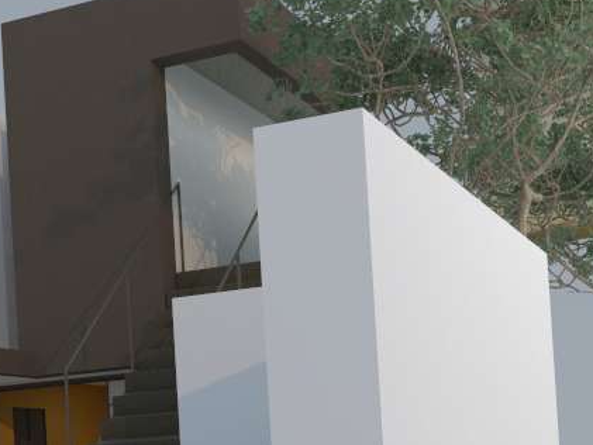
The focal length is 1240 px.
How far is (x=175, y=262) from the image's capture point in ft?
41.8

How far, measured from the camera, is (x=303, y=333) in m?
5.19

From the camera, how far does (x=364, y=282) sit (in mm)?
5135

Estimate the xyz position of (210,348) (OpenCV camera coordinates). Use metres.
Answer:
(-0.67, 0.98, 9.76)

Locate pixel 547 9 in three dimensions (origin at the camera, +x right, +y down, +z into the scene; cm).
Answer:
(208, -174, 1110)

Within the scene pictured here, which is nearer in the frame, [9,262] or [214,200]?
[214,200]

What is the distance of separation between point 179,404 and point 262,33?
3.86 meters

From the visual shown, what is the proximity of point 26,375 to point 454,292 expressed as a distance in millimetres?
7331

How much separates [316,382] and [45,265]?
8.26 metres

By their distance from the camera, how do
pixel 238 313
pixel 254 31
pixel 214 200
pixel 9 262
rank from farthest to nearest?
pixel 9 262
pixel 214 200
pixel 254 31
pixel 238 313

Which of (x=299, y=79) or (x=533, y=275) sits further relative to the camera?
(x=299, y=79)

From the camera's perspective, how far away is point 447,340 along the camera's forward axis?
6159 millimetres

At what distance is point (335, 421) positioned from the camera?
5078mm

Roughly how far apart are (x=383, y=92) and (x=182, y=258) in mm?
2942

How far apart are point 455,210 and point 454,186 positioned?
0.12 metres

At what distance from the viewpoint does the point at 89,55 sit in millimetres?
13137

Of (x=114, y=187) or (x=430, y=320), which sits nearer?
(x=430, y=320)

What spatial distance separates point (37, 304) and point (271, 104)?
4.01 m

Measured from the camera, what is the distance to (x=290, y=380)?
518 centimetres

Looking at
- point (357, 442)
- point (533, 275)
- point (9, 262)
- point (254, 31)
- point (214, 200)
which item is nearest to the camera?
point (357, 442)

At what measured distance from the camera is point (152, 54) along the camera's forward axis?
42.2 feet

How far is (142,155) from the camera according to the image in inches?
501

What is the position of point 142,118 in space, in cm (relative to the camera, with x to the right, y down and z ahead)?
(-154, -102, 1279)
